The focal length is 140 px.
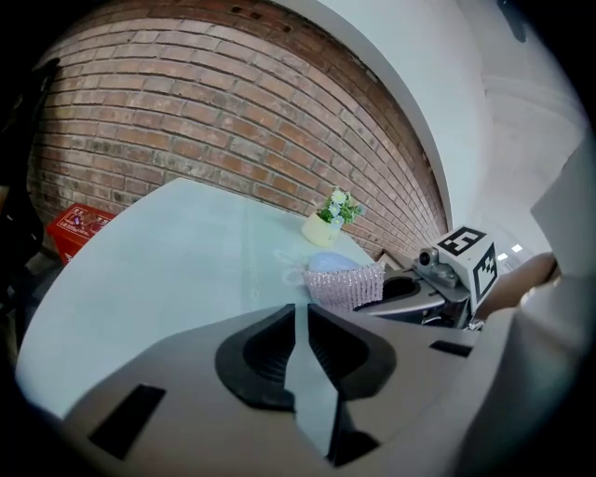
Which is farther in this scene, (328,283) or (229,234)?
(229,234)

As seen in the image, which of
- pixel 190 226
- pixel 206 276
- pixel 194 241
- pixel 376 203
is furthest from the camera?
pixel 376 203

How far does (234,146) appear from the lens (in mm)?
383

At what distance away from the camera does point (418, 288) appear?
0.432 ft

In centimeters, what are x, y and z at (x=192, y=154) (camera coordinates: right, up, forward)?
(-33.5, 26.4, 34.7)

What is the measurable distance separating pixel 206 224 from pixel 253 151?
1.014 feet

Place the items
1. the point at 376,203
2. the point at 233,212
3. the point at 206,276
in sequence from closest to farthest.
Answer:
1. the point at 206,276
2. the point at 233,212
3. the point at 376,203

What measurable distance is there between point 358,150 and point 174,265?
0.691 meters

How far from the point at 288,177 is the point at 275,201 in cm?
10.5

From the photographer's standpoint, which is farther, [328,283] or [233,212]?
[233,212]

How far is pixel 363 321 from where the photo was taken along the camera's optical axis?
66 mm

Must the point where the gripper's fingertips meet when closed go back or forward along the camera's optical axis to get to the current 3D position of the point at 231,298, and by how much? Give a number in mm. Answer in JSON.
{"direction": "forward", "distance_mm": 47}

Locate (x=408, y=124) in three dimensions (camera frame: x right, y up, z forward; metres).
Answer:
(0.572, 0.583, 0.493)

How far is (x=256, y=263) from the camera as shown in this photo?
233 millimetres

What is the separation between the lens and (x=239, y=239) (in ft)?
0.864

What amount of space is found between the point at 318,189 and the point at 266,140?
10.81 inches

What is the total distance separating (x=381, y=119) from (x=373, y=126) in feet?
0.188

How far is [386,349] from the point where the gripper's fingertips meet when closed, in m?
0.076

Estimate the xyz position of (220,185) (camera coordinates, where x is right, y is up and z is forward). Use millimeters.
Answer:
(-267, 176, 434)

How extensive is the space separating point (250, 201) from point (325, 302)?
16.51 inches

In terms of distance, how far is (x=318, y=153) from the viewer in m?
0.481

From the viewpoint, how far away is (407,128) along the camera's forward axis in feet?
1.659

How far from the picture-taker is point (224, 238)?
24.5 centimetres

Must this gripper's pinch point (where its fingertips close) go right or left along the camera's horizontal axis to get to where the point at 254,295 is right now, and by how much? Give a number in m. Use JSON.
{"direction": "left", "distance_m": 0.066}

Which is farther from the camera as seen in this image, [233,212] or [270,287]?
[233,212]

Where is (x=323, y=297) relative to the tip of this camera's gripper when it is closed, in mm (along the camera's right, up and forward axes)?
(20, -12, 34)

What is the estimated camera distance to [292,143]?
435mm
